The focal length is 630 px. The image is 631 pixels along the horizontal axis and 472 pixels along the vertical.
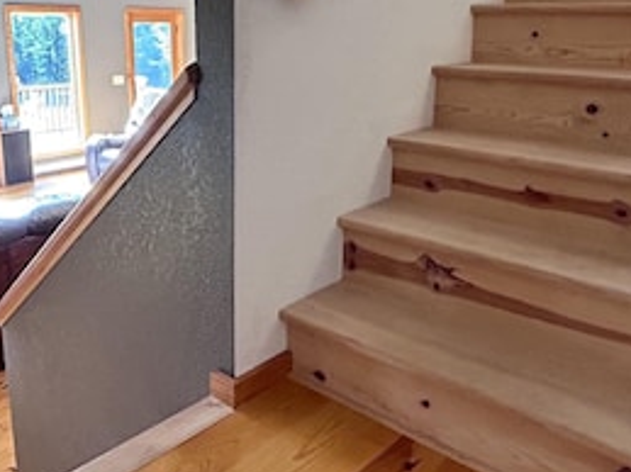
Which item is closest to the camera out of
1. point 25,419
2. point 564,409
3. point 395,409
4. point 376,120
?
point 564,409

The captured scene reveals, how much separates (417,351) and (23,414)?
66.1 inches

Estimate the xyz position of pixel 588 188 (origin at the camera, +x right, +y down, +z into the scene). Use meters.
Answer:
(0.64, -0.12, 1.51)

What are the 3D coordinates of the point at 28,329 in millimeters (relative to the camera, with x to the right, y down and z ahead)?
(-1024, 320, 2242)

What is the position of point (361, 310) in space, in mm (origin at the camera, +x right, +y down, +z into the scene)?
(111, 174, 1586)

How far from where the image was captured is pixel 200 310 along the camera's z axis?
156 cm

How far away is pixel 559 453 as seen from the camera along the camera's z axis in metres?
1.23

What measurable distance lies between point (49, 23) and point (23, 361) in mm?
6568

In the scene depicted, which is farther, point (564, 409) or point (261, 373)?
point (261, 373)

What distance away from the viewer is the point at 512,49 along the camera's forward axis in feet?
6.47

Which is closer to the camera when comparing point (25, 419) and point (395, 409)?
point (395, 409)

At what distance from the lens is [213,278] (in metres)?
1.51

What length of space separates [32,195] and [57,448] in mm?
5482

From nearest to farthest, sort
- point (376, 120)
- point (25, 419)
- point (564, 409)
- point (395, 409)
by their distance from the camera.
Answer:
point (564, 409) < point (395, 409) < point (376, 120) < point (25, 419)

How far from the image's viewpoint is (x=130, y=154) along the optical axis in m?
1.59

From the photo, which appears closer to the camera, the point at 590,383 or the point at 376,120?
the point at 590,383

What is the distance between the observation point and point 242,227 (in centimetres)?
144

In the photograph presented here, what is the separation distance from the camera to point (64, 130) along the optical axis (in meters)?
8.11

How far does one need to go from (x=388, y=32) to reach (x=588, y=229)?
0.72 metres

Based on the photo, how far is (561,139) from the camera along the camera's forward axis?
1730 mm

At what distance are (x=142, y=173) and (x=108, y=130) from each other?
743 centimetres

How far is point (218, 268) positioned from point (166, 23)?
26.9 feet

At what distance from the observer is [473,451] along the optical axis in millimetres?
1350
